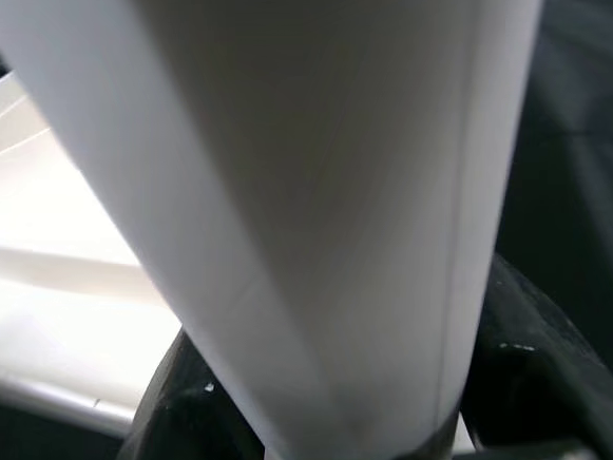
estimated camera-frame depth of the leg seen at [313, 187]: 0.049 m
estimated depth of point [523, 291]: 0.067 m
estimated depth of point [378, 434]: 0.061 m
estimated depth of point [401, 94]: 0.046 m
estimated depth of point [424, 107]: 0.047 m
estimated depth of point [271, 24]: 0.040 m
